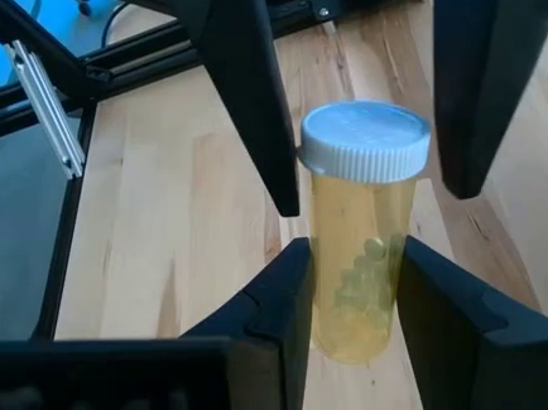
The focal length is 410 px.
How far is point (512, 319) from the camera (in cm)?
6.3
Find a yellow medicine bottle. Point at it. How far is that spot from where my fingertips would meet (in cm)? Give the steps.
Where the fingertips would meet: at (356, 253), depth ≈ 10.9 cm
Yellow medicine bottle: at (364, 138), depth ≈ 7.8 cm
Forward = object depth − fingertip depth = 7.8 − 10.9 = -3.1 cm
Right of the fingertips ≈ -0.2 cm
Down from the fingertips ≈ -2.7 cm
Total distance = √(forward² + right² + down²) = √((-3.1)² + (-0.2)² + (-2.7)²) = 4.1 cm
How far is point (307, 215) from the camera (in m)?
0.35
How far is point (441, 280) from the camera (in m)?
0.08
